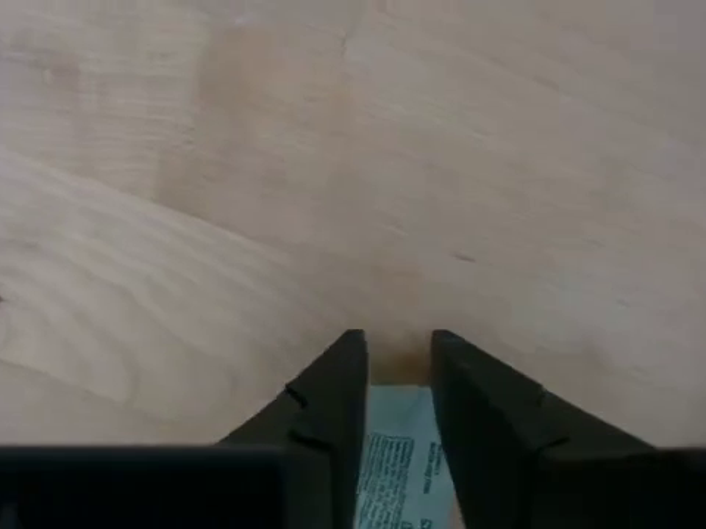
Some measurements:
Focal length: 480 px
Operator: In the wrist camera, up or down from the end effector centerline, how far is the sachet at column 394, row 463?
Robot: Down by 22 millimetres.
